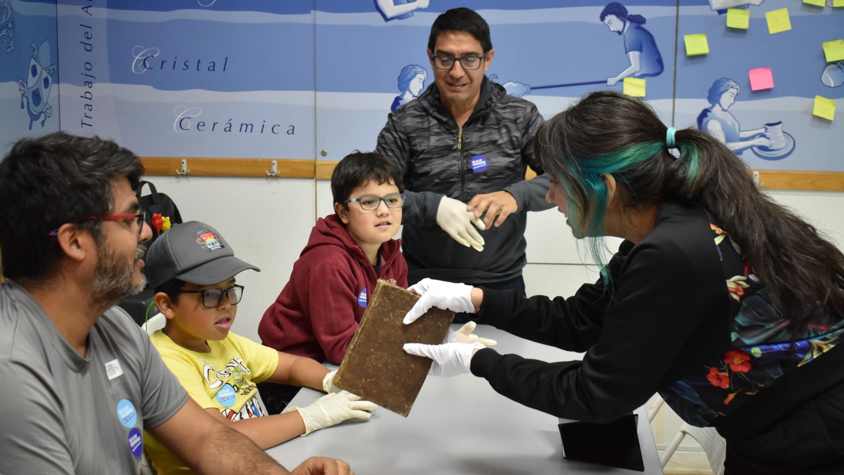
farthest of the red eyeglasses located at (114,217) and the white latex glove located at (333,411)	white latex glove
